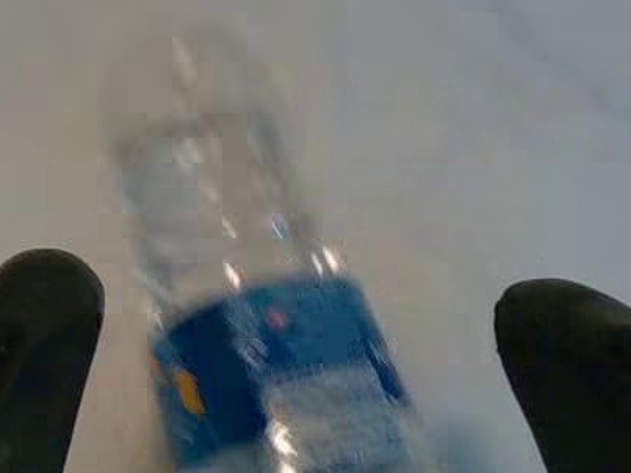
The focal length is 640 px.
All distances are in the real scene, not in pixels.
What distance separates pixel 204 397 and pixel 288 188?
100 mm

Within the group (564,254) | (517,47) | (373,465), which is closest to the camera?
(373,465)

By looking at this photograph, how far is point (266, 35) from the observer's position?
0.272m

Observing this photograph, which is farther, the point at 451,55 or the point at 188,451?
the point at 451,55

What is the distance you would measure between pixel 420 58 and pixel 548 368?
195 millimetres

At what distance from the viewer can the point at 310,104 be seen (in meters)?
0.250

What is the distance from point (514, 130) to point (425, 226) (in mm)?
55

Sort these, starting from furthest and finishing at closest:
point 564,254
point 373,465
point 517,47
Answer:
point 517,47, point 564,254, point 373,465

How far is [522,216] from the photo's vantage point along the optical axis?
0.723 ft

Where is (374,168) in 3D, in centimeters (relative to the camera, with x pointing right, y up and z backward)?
(2.1, 2.4, -23.2)

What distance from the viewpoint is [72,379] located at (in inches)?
3.32

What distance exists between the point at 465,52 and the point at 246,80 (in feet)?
0.293

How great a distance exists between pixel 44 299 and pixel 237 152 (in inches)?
6.28

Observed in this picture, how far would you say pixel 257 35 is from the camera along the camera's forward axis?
272mm

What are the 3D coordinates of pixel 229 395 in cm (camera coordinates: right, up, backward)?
(-1.9, -3.6, -14.1)

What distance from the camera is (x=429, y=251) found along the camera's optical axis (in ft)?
0.698

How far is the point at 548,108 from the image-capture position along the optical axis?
0.247m

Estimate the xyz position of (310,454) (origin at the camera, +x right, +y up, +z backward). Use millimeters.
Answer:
(-1, -47, -136)

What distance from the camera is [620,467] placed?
76 mm

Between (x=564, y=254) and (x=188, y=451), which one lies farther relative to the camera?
(x=564, y=254)

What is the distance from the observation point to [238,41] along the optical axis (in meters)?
0.270

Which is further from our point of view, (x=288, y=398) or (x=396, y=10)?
(x=396, y=10)

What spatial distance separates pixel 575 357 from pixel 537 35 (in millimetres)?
218
